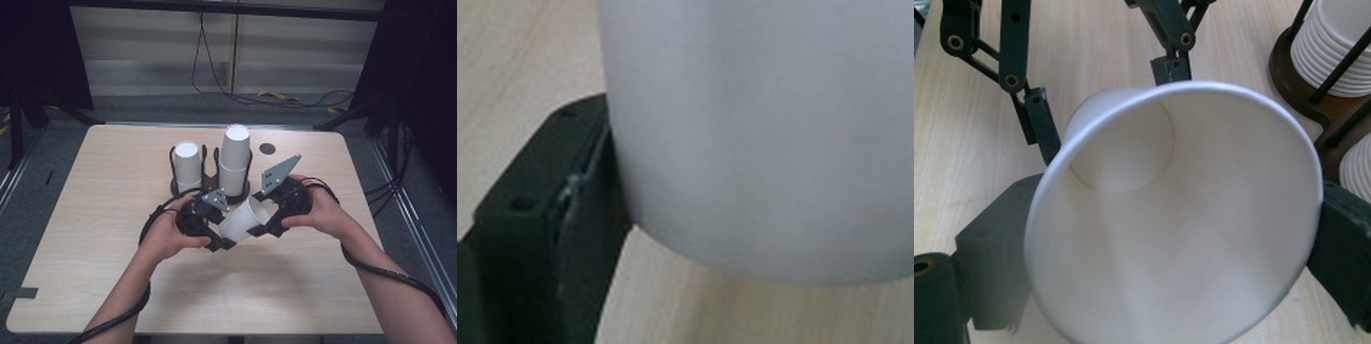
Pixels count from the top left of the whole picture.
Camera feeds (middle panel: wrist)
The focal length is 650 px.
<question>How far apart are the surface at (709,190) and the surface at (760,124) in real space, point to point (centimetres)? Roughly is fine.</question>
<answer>Approximately 1 cm.</answer>
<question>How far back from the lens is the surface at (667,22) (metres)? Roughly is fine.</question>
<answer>It's about 0.07 m away.</answer>
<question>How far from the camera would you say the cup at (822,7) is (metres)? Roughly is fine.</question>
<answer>The depth is 0.06 m.</answer>
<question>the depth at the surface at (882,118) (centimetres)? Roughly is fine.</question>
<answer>Around 7 cm.</answer>
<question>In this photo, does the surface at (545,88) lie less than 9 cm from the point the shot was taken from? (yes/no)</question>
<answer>No</answer>
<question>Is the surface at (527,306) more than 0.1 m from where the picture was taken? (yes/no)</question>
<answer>No</answer>
